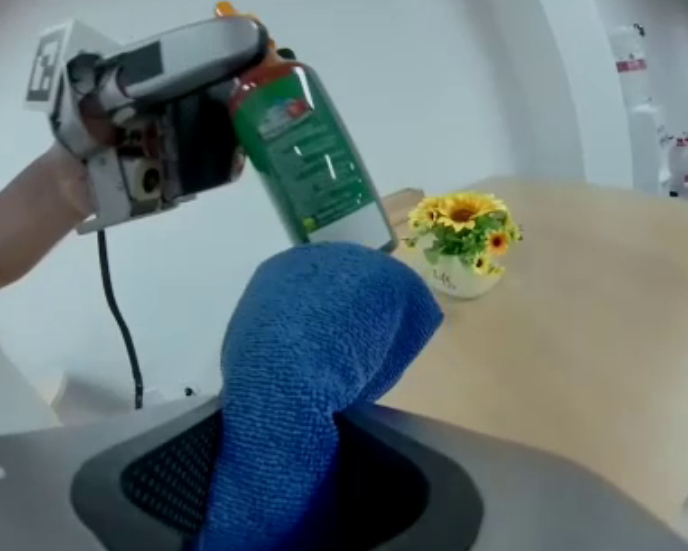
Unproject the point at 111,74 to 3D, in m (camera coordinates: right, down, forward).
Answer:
(-0.117, -0.109, 0.089)

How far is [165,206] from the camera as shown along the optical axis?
17.1cm

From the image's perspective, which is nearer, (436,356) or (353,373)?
(353,373)

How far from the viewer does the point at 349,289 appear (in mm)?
103

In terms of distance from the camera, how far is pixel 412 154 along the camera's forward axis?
3.123 ft

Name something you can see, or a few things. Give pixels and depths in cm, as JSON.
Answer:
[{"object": "green-labelled bottle", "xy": [311, 167], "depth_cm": 12.1}, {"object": "cloth", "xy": [302, 382], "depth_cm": 8.7}]

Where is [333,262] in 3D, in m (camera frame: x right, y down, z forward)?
(-0.004, -0.005, 0.107)

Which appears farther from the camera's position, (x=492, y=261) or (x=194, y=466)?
(x=492, y=261)

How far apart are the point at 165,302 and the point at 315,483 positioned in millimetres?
982

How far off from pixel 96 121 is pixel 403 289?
193mm

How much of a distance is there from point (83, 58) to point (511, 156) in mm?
1375

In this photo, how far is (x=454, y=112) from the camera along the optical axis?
3.111ft

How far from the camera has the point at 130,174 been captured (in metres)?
0.13

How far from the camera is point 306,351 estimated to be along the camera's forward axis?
0.09 metres

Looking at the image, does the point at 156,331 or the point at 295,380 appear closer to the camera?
the point at 295,380

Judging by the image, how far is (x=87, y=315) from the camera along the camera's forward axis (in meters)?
0.73

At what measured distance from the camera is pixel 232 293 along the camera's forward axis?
902 mm

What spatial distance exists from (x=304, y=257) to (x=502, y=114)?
131.3cm
